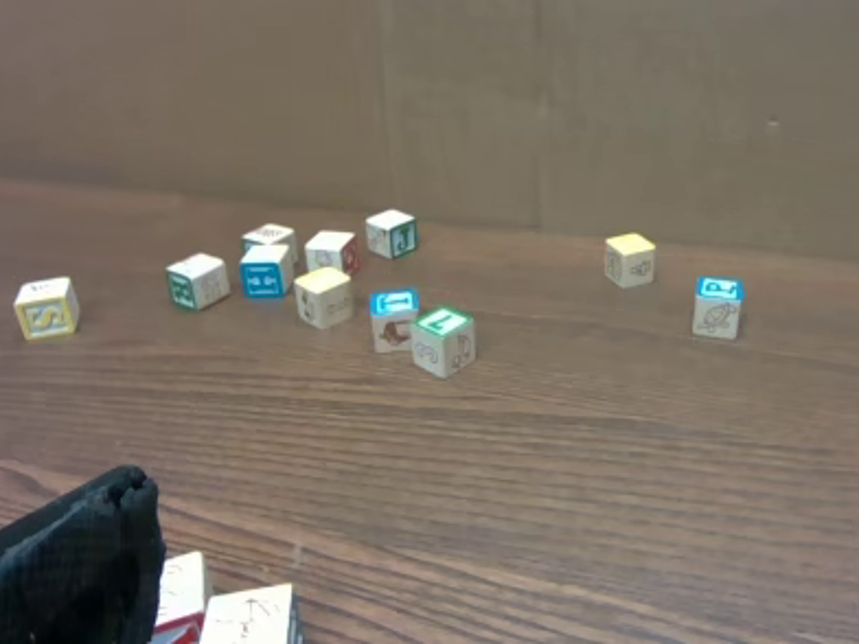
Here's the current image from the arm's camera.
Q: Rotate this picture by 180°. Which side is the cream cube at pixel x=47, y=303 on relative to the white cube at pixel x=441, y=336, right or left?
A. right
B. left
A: A. right
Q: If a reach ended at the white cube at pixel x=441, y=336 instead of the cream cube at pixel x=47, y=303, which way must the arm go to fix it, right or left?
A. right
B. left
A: B. left
